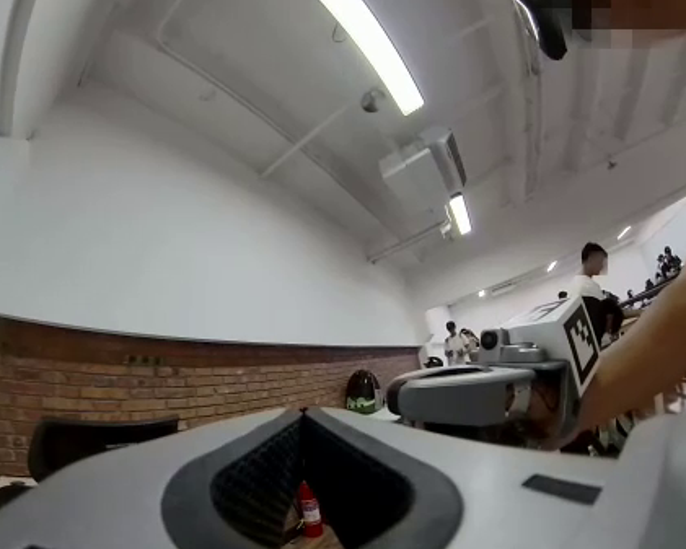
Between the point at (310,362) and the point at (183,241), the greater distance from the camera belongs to the point at (310,362).
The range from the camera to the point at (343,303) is 2.94 meters.
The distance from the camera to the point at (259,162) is 2.40 meters.
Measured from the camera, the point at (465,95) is 2.43 meters away.
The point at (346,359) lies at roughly 2.73 meters from the camera.
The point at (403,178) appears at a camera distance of 2.54 meters.
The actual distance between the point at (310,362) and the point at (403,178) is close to 2.11 meters.
